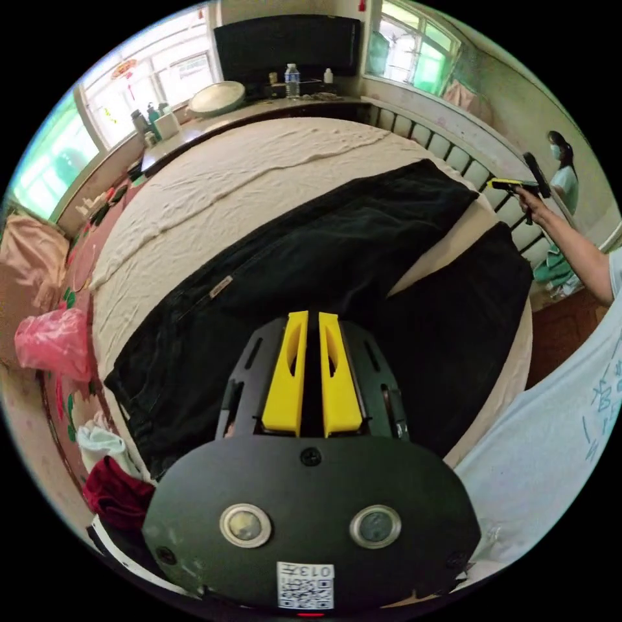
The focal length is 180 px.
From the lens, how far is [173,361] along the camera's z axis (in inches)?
10.49

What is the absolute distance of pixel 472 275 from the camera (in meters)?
0.311

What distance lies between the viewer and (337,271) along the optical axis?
1.020ft

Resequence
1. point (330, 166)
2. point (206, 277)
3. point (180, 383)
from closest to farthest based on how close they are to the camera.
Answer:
1. point (180, 383)
2. point (206, 277)
3. point (330, 166)

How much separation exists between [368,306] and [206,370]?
29.4 centimetres

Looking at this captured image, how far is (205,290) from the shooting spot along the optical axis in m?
0.311

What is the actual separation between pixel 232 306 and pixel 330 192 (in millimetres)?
356

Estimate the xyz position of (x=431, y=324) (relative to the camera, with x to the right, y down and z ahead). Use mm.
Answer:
(208, 13, 279)

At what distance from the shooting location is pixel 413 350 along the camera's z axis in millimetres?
269

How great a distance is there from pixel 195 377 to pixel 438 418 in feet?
1.363

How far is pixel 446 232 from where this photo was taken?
372 millimetres

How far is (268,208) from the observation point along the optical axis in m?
0.380

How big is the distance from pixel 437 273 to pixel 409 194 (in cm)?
25.9

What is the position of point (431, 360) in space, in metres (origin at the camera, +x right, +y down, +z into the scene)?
(0.199, 0.074, 0.264)

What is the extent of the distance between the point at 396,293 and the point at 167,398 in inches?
17.99

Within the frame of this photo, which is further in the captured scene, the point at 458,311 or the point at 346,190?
the point at 346,190

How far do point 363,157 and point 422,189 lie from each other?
0.762 feet

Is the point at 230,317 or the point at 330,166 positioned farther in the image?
the point at 330,166

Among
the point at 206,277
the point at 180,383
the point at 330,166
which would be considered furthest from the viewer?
the point at 330,166

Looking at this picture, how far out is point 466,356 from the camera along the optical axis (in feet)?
0.851

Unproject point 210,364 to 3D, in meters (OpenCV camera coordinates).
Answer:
(-0.171, 0.080, 0.272)

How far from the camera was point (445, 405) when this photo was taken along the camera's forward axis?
0.785 feet
